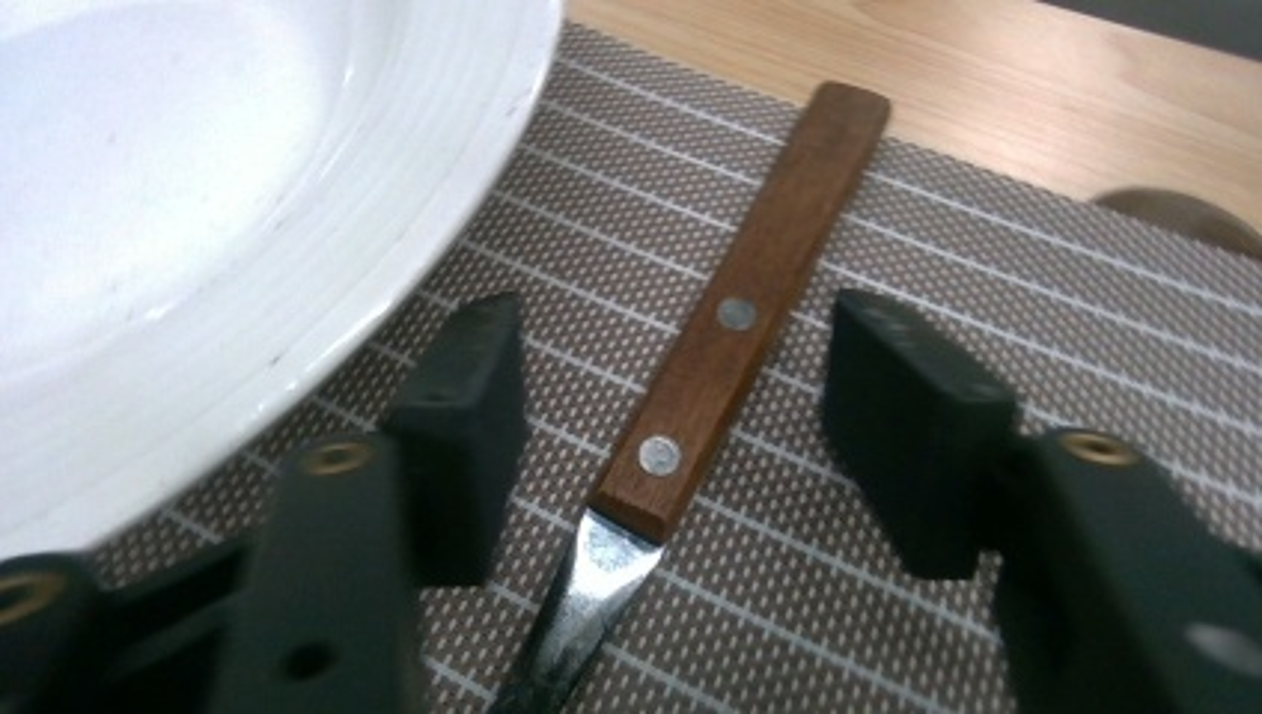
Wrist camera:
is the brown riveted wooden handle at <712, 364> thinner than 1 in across yes
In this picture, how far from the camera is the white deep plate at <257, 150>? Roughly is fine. ~5 in
